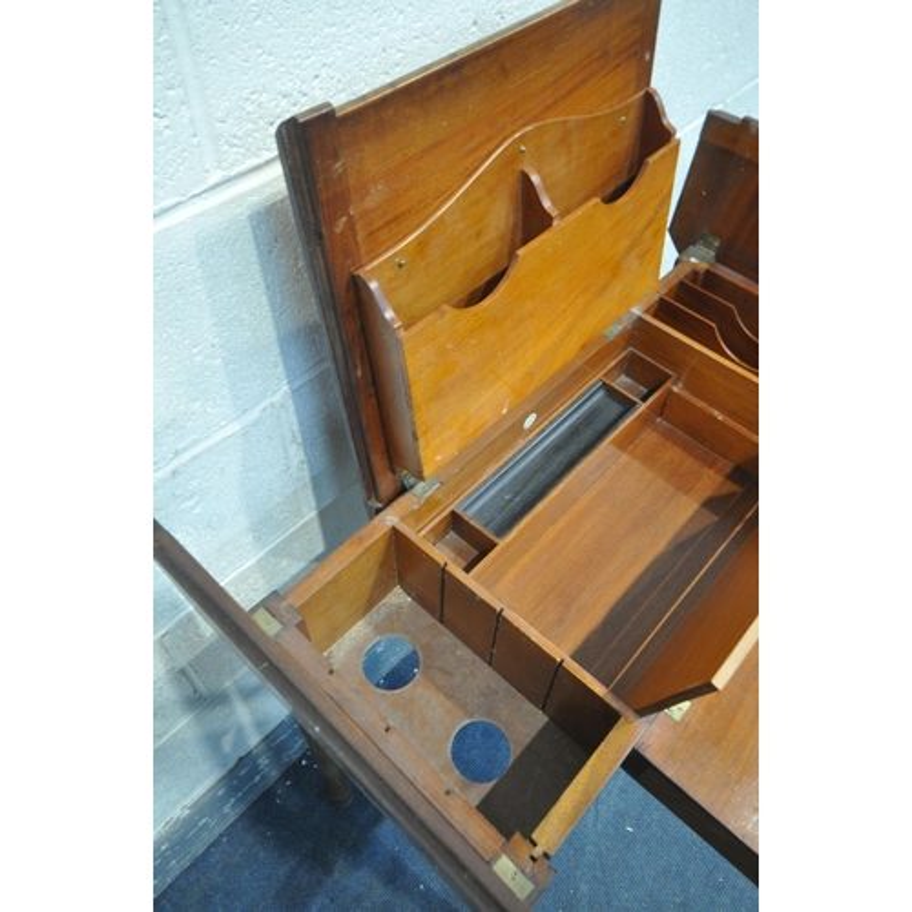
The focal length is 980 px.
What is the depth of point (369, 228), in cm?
74.4
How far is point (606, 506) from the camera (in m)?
1.022
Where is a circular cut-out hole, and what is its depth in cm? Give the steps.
Pixel: (480, 750)
Opposite edges: (469, 723), (491, 781)
Size in the image = sqrt((491 - 469)**2 + (781 - 723)**2) = 62 px
Physical size ~ 5.7 cm
Distance = focal length * physical size / size in the image = 980 * 5.7 / 62 = 90.1 cm
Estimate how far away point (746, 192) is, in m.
1.086
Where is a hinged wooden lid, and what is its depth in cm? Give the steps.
Pixel: (723, 194)
Opposite edges: (723, 263), (726, 114)
Size in the image = sqrt((726 - 723)**2 + (263 - 114)**2) = 149 px
Physical size ~ 16.9 cm
Distance = focal length * physical size / size in the image = 980 * 16.9 / 149 = 111.2 cm
